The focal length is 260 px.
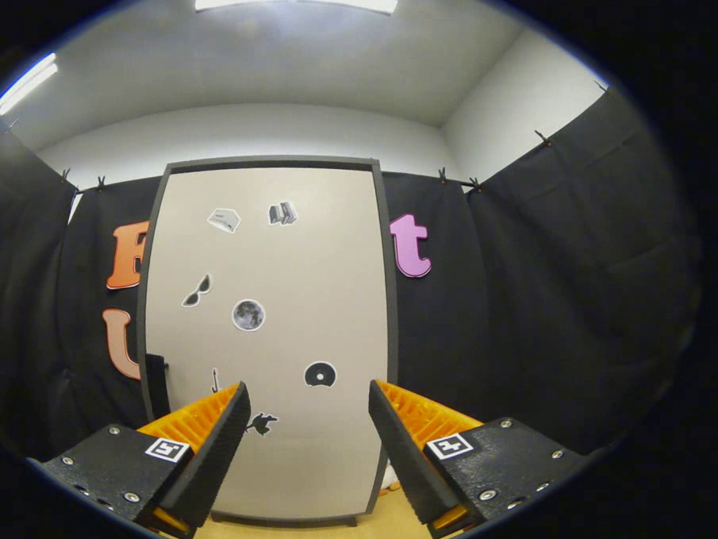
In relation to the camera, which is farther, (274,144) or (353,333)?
(274,144)

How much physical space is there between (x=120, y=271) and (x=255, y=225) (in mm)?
863

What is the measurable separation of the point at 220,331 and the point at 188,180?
12.08 inches

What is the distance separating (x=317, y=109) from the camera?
1.670 meters

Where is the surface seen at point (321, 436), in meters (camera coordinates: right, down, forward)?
(-0.042, 0.284, 0.310)

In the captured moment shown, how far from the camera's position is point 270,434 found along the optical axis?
11.54 inches

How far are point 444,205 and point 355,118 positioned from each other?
117.9 centimetres

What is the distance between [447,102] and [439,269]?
1762mm

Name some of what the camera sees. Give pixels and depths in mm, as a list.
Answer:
- shoe cabinet door (268, 331): 334 mm

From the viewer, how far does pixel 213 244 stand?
34.6 centimetres

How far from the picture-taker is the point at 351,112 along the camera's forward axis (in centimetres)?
177.2

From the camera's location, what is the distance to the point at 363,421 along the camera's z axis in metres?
0.331

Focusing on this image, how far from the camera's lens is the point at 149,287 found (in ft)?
1.000

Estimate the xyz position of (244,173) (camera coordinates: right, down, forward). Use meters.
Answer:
(-0.188, -0.192, 0.387)

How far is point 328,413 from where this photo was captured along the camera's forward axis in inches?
12.69

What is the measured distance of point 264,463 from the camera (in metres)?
0.276

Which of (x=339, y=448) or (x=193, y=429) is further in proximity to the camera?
(x=339, y=448)

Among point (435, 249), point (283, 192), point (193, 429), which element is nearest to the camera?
point (193, 429)
